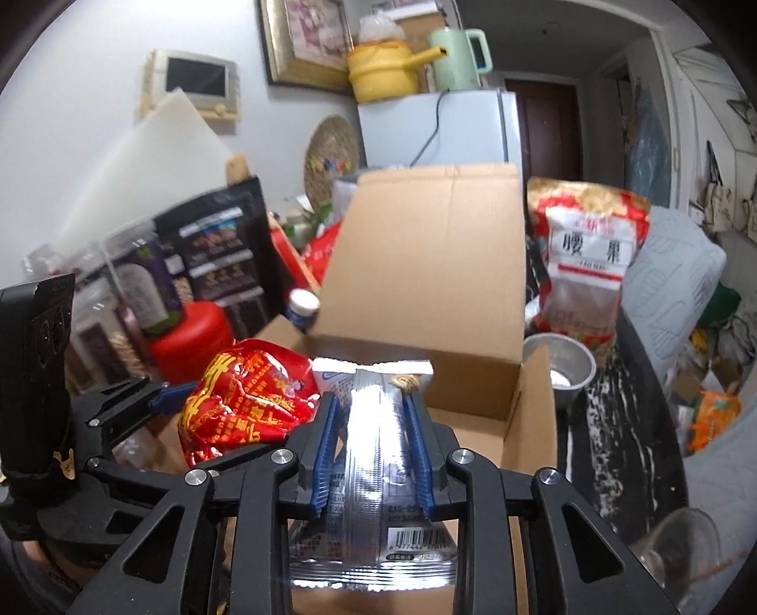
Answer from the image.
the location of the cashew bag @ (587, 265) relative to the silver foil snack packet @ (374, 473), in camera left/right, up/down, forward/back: 25.1 cm to the right, 11.6 cm up and 18.3 cm forward
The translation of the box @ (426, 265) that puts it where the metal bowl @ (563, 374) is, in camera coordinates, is 18.2 cm to the right, 12.6 cm down and 0.1 cm forward.
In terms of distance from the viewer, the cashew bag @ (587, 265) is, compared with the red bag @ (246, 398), farther.
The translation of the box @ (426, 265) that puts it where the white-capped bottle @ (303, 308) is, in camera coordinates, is 13.4 cm to the left, 4.5 cm down and 1.4 cm forward.
